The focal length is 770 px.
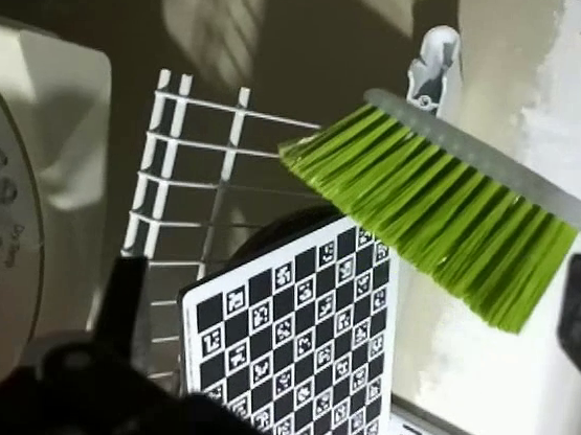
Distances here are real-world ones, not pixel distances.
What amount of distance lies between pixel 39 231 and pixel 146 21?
39.8 centimetres

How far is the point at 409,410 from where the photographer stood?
70.9 centimetres

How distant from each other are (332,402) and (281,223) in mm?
156

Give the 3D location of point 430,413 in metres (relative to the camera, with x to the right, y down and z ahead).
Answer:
(0.122, 0.173, 0.703)

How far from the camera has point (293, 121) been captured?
784mm

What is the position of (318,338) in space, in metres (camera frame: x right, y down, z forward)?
(0.018, 0.081, 0.523)

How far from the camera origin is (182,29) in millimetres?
877

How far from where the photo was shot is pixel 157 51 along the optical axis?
903 mm

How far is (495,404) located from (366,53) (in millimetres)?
334

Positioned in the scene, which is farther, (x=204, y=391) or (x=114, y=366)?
(x=204, y=391)

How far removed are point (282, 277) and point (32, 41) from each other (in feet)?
0.959

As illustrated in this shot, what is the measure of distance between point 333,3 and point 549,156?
0.260 m

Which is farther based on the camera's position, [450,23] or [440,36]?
[450,23]

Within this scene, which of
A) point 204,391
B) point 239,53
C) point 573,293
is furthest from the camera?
point 239,53

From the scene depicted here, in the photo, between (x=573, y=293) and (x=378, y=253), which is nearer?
(x=573, y=293)

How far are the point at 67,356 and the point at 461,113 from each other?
1.991ft

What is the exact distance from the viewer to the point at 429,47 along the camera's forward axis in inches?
24.66

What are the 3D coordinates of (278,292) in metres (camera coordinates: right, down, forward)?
(-0.008, 0.046, 0.476)

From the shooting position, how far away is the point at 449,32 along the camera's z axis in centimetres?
61.9

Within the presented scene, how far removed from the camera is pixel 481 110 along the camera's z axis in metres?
0.671

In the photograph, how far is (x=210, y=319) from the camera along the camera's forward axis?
43.8 cm

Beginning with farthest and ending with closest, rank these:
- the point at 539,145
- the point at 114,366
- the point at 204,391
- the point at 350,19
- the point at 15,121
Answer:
the point at 350,19
the point at 539,145
the point at 15,121
the point at 204,391
the point at 114,366

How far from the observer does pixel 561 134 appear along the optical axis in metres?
0.633
